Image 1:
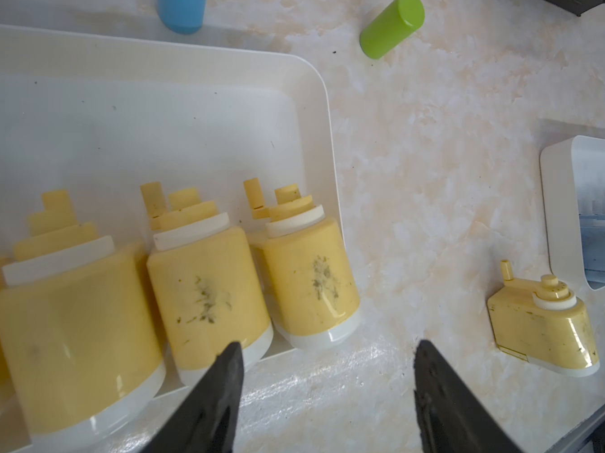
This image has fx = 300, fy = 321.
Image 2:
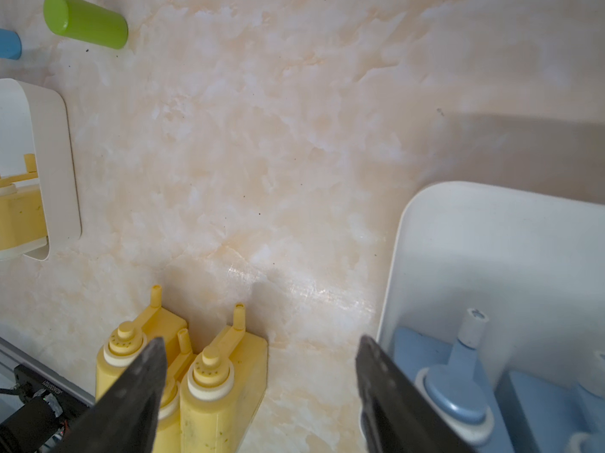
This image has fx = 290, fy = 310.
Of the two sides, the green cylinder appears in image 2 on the left.
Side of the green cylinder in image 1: right.
